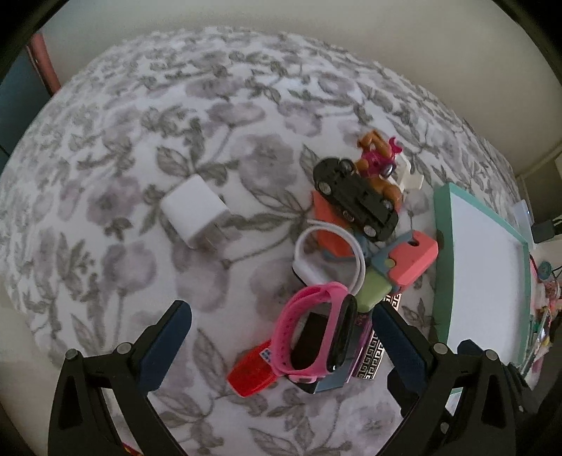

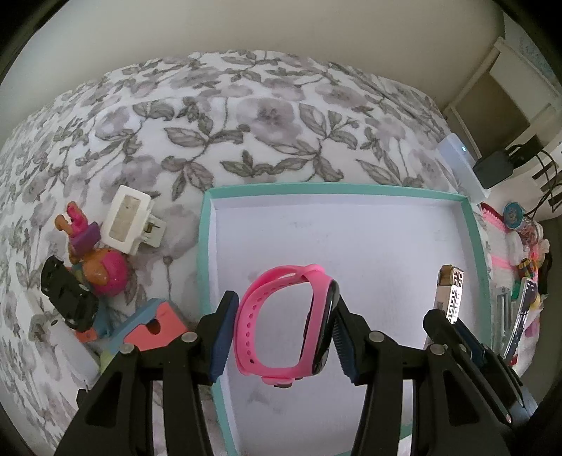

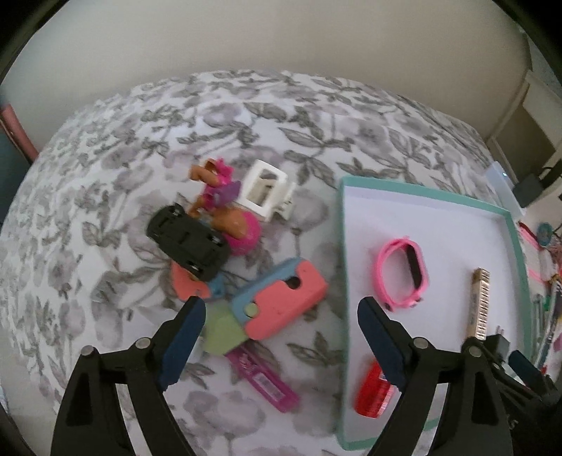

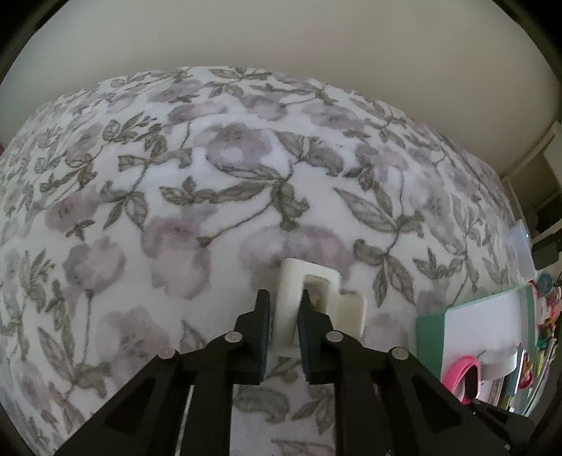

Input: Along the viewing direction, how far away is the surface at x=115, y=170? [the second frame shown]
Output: 17.4 centimeters
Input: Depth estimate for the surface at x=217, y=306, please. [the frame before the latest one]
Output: 16.8 centimeters
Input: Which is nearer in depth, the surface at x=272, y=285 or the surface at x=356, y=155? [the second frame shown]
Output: the surface at x=272, y=285
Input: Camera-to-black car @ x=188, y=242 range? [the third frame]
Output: 14.2 centimeters
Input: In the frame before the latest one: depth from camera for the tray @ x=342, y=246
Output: 16.3 centimeters
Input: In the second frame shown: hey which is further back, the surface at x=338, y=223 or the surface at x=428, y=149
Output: the surface at x=428, y=149
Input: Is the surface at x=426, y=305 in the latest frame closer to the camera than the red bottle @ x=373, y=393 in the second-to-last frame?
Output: no
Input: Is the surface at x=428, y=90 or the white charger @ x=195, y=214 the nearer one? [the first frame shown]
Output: the white charger @ x=195, y=214
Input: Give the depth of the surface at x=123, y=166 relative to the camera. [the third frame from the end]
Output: 17.7 centimeters
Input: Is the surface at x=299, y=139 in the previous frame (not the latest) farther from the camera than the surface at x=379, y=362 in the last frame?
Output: yes
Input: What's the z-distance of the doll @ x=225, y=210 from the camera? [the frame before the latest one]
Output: 15.8 centimeters
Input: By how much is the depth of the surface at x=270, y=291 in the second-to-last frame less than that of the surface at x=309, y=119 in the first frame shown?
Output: 6.8 centimeters
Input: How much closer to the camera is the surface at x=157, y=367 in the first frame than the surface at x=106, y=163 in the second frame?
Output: 11.0 centimeters
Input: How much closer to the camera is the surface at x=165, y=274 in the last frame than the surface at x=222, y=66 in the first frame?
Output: 11.6 centimeters
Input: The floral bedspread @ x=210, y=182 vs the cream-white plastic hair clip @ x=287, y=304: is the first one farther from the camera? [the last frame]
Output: yes
